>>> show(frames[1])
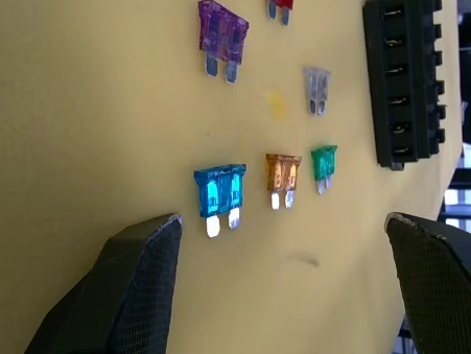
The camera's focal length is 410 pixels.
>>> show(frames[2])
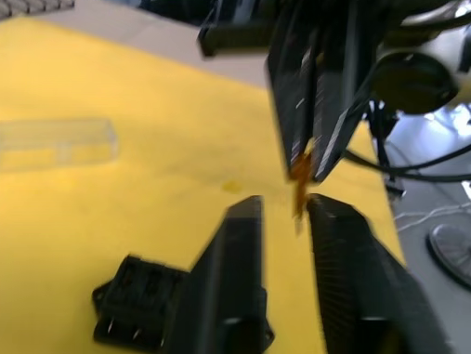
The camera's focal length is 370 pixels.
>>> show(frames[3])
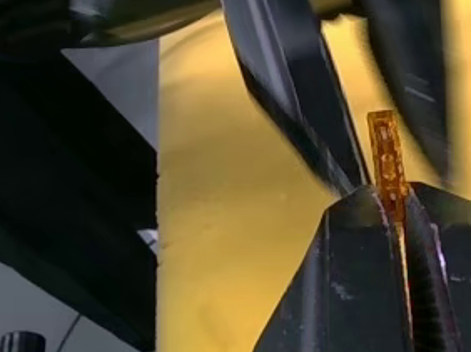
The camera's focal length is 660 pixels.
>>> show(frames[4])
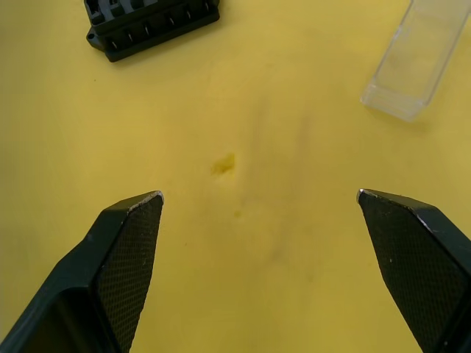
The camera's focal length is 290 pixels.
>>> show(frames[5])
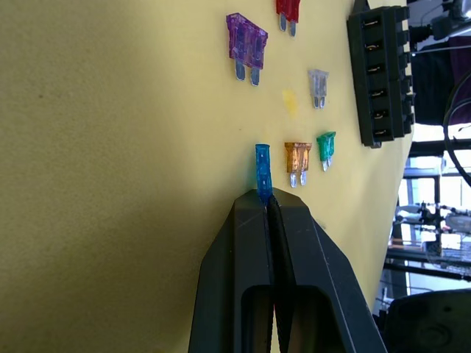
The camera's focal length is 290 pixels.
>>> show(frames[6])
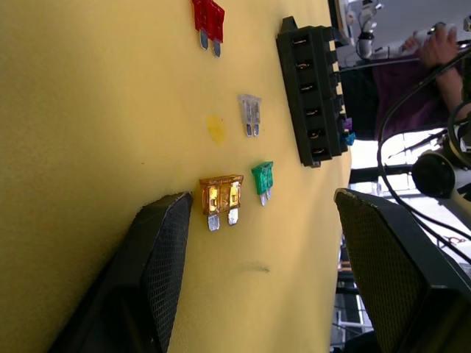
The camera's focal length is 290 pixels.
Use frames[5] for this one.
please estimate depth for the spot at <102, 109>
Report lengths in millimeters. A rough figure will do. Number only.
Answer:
59
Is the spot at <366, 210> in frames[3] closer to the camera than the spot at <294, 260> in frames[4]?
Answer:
Yes
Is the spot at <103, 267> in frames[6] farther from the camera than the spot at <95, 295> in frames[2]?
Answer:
No
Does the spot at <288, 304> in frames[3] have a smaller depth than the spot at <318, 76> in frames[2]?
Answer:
Yes
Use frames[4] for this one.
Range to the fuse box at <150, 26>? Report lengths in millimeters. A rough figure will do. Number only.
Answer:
209
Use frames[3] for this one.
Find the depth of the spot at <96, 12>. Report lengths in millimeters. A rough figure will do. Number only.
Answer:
162
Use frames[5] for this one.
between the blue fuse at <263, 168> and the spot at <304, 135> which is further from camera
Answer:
spot at <304, 135>
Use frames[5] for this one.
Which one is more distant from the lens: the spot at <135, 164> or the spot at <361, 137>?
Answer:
spot at <361, 137>
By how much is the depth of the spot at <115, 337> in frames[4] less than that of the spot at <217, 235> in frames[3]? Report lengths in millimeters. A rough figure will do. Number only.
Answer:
263
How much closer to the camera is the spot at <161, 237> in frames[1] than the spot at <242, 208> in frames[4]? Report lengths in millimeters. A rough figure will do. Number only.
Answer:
95
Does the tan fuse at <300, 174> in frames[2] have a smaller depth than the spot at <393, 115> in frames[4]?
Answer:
Yes
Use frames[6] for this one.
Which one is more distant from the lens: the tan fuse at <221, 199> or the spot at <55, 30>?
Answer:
tan fuse at <221, 199>
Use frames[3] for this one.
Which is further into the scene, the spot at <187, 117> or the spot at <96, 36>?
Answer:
spot at <187, 117>
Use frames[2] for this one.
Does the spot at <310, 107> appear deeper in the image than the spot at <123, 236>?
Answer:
No
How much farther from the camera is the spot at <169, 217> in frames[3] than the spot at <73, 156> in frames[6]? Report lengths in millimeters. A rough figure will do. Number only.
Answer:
285
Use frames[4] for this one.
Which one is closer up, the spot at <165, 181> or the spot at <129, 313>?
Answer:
spot at <129, 313>
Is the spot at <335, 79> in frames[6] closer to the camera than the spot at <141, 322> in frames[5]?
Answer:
No
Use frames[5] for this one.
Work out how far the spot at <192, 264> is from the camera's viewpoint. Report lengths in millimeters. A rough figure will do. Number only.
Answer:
78
